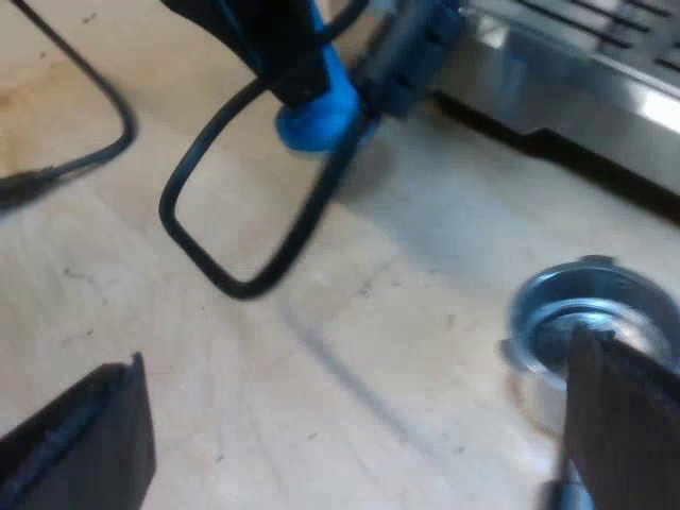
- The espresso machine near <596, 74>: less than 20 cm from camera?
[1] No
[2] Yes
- [1]
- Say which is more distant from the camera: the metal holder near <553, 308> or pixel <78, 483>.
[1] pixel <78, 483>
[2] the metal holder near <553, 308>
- [2]
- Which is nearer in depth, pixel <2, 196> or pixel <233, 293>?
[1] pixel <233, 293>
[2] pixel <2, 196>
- [1]
